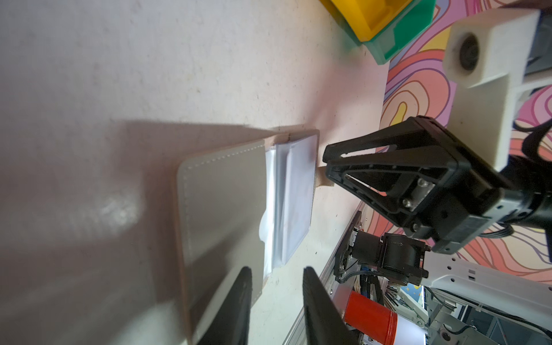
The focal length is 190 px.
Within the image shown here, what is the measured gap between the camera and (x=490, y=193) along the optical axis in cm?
11.9

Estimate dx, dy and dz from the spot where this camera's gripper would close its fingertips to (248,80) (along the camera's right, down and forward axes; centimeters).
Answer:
(-1.4, -9.4, 0.5)

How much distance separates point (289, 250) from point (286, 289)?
74mm

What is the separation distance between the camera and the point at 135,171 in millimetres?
67

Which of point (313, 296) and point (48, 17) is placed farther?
point (313, 296)

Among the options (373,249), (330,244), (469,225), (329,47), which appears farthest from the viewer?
(373,249)

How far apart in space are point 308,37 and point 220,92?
9.7cm

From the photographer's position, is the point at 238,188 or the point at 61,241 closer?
the point at 61,241

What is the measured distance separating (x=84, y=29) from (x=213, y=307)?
11.9 centimetres

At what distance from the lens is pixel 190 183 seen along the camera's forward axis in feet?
0.26

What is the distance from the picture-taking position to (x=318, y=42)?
0.530 ft

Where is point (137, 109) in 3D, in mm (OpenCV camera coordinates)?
(-45, -18, 62)

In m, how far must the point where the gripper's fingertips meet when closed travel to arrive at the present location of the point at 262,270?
0.05

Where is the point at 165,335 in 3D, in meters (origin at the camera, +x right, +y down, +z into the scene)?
(-0.054, 0.074, 0.093)

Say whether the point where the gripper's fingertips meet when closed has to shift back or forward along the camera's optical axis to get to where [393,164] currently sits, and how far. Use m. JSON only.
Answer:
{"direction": "forward", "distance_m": 0.046}

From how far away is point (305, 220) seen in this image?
18.7cm

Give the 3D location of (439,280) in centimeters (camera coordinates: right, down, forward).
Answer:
(29.1, 18.6, 34.4)

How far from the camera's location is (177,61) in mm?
69

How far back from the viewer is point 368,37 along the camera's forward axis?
0.584ft

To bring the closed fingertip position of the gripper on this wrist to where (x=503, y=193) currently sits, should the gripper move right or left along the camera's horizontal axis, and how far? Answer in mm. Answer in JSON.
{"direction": "right", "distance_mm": 133}

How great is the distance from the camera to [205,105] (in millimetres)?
81

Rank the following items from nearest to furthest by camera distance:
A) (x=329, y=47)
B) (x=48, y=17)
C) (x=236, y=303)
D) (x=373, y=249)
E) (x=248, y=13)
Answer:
(x=48, y=17)
(x=236, y=303)
(x=248, y=13)
(x=329, y=47)
(x=373, y=249)

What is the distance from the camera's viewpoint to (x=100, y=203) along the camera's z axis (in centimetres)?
6.1

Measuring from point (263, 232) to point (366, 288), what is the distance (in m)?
0.91

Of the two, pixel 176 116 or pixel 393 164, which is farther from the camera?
pixel 393 164

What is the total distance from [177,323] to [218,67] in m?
0.12

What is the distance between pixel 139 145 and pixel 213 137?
3.0 cm
